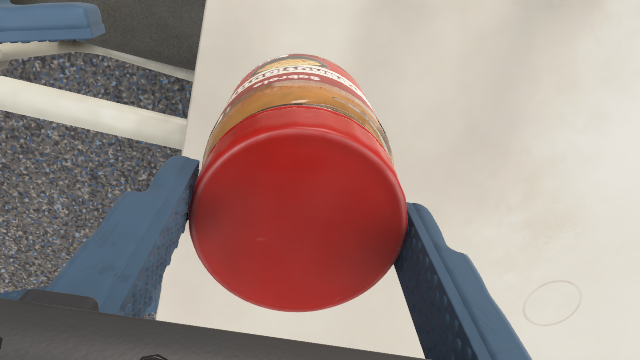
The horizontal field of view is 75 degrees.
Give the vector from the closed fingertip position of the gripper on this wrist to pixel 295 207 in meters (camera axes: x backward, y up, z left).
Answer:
(0.021, 0.000, 0.000)

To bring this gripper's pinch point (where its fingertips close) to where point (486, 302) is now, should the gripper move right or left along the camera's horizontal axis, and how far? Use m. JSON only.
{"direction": "right", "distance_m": 0.051}

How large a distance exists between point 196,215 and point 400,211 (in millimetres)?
65

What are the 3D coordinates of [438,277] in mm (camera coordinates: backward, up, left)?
(-115, -27, -33)

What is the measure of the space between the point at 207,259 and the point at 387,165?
6.7 cm

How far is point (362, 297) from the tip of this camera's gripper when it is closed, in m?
0.356

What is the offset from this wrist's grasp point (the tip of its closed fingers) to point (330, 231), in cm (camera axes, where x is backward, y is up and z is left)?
(1.6, -0.8, -1.1)

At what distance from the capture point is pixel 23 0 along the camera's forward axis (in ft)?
1.762

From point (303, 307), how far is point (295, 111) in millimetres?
70

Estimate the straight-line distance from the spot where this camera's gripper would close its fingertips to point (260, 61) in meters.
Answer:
0.241

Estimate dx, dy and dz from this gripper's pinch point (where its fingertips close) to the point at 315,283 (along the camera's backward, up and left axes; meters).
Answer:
(0.007, -0.027, -0.006)

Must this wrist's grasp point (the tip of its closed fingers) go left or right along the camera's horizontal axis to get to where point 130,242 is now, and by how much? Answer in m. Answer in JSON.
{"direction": "left", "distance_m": 0.035}

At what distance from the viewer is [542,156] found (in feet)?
1.358

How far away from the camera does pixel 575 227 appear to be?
0.453m

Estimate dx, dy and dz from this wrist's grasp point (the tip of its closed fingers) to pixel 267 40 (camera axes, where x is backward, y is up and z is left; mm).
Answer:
(-201, 128, 37)

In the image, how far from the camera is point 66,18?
0.446ft

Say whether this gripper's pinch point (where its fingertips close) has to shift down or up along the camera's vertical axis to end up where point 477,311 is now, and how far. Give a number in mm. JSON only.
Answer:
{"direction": "down", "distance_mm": 24}

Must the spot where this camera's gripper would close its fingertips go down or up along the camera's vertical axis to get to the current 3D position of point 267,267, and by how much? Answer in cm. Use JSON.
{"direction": "down", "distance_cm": 2.1}

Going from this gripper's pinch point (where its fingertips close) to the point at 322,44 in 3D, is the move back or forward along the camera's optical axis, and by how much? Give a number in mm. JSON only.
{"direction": "forward", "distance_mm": 205}

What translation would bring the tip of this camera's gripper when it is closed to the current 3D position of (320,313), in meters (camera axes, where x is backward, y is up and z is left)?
(-0.335, -0.148, -0.008)
